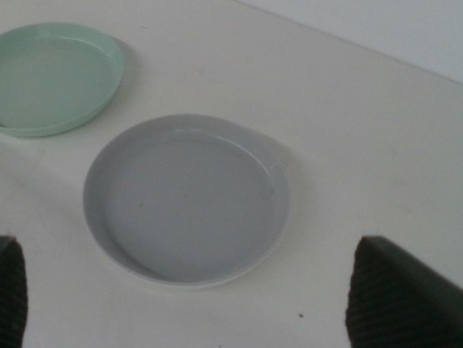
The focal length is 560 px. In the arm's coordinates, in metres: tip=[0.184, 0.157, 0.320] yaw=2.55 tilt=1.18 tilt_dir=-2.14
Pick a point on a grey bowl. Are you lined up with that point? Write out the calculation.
Grey bowl: at (186, 196)
Going straight down, the gripper lands: below the image
Gap right in the image ≈ -0.003 m
Gap up in the image ≈ 0.272 m
Image right, in the arm's axes = (cos(yaw), sin(yaw)) = (cos(2.55), sin(2.55)) = (-0.830, 0.558)
Image up, in the arm's axes = (-sin(yaw), cos(yaw)) = (-0.558, -0.830)
Move = gap right × image right + gap up × image up = -0.003 × (-0.830, 0.558) + 0.272 × (-0.558, -0.830) = (-0.149, -0.227) m
Goal = tip + move = (0.184, 0.157) + (-0.149, -0.227) = (0.035, -0.070) m
Distance to move = √((-0.149)² + (-0.227)²) = 0.272 m
Lined up (within 0.02 m)? 0.272 ≥ 0.02, so no
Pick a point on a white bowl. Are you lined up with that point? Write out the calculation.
White bowl: at (186, 281)
Going straight down, the gripper lands: below the image
Gap right in the image ≈ -0.006 m
Gap up in the image ≈ 0.188 m
Image right, in the arm's axes = (cos(yaw), sin(yaw)) = (cos(2.55), sin(2.55)) = (-0.830, 0.558)
Image up, in the arm's axes = (-sin(yaw), cos(yaw)) = (-0.558, -0.830)
Move = gap right × image right + gap up × image up = -0.006 × (-0.830, 0.558) + 0.188 × (-0.558, -0.830) = (-0.100, -0.159) m
Goal = tip + move = (0.184, 0.157) + (-0.100, -0.159) = (0.084, -0.002) m
Distance to move = √((-0.100)² + (-0.159)²) = 0.188 m
Lined up (within 0.02 m)? 0.188 ≥ 0.02, so no
